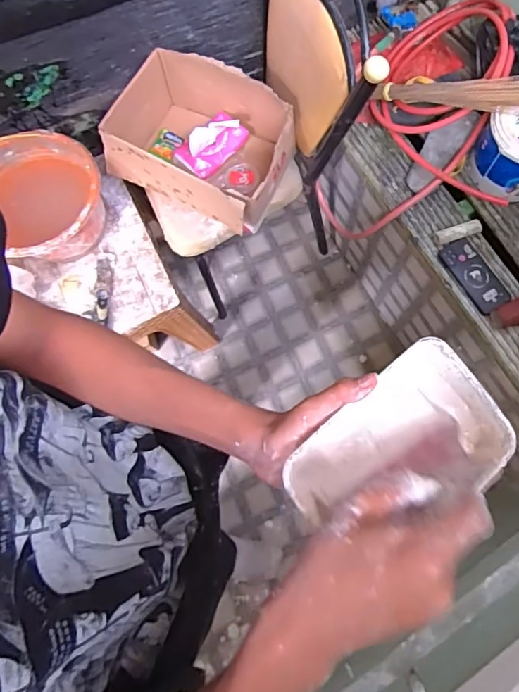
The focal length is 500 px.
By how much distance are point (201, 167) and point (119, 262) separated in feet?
0.974

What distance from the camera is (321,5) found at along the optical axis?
2.617ft

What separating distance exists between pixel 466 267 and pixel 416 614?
0.872 meters

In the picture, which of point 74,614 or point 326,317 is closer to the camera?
point 74,614

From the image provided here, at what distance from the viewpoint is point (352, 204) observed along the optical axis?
1286 millimetres

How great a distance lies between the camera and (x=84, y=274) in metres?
1.184

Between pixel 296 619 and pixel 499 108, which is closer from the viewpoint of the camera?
pixel 296 619

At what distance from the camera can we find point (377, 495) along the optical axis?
338 mm

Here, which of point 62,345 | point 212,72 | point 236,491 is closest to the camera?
point 62,345

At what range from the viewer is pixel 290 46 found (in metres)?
0.927

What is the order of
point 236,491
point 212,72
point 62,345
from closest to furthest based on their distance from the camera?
point 62,345, point 212,72, point 236,491

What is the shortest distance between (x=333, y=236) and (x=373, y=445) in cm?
135.3

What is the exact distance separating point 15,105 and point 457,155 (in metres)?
0.965

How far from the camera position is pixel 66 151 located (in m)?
1.047

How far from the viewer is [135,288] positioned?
46.17 inches

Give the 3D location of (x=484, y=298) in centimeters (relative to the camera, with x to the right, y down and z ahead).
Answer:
(48.6, -10.7, 101.8)

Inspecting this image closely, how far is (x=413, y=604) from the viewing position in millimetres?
309

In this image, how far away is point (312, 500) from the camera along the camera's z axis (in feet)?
1.395

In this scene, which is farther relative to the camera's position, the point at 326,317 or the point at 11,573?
the point at 326,317

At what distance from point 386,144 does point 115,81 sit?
25.80 inches

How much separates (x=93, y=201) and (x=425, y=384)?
817 millimetres

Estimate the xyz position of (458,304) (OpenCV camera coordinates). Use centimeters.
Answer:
(44.4, -9.7, 106.0)

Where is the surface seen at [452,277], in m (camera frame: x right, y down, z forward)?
(0.427, -0.156, 1.041)
